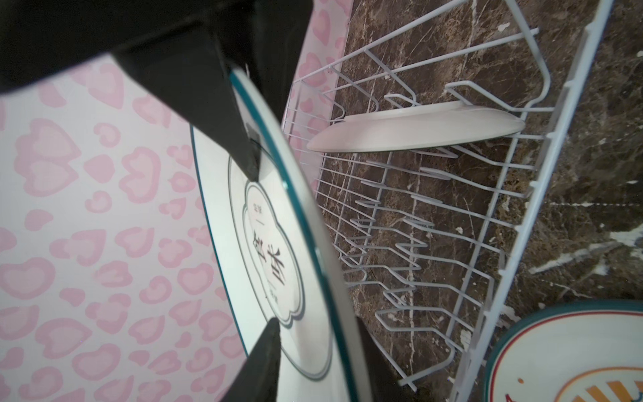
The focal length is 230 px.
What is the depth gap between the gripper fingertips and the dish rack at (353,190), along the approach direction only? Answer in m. around 0.340 m
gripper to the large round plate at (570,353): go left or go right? right
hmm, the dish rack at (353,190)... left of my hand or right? right
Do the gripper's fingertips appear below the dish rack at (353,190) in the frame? yes
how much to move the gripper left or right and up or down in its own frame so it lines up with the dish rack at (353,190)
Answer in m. 0.084 m right and 0.093 m down
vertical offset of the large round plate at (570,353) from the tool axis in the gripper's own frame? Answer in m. 0.084 m down
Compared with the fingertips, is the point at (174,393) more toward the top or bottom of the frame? bottom
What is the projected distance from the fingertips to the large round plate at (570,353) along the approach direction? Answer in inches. around 1.5 in
